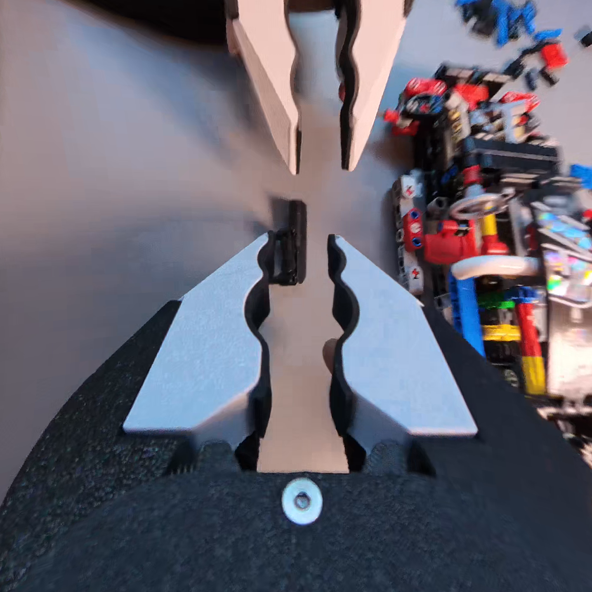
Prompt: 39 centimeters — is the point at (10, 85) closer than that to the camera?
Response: yes

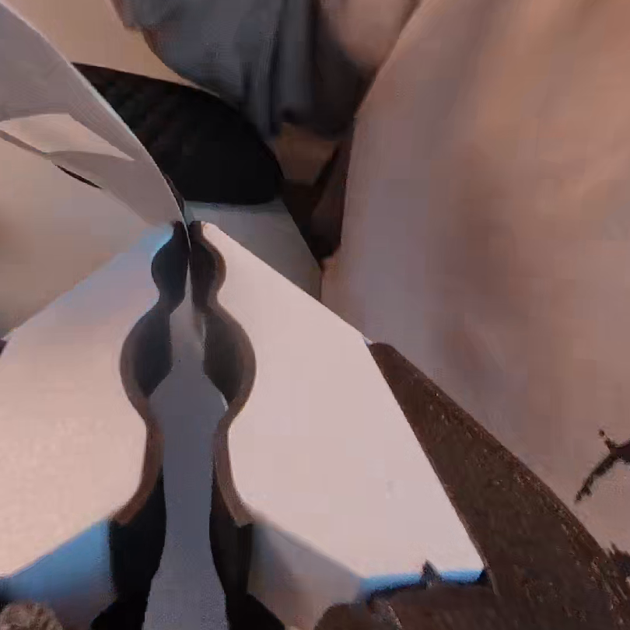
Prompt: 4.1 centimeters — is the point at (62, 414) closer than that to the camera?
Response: no

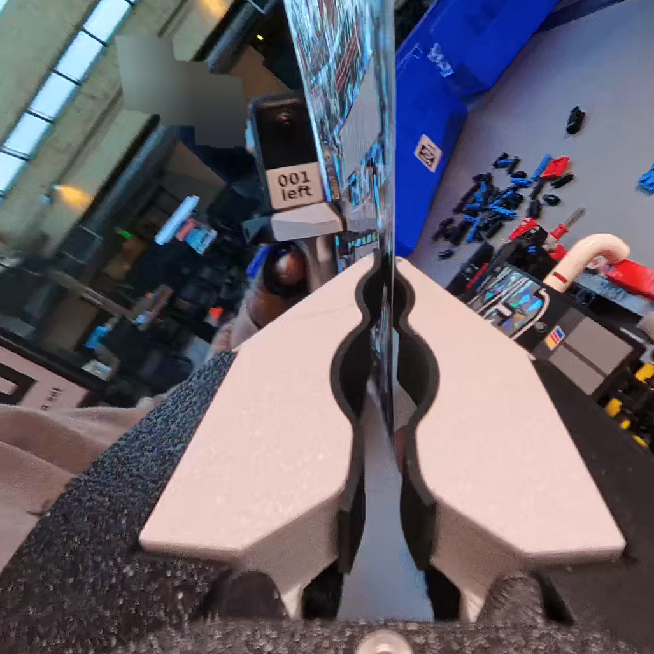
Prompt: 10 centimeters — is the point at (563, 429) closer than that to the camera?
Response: yes

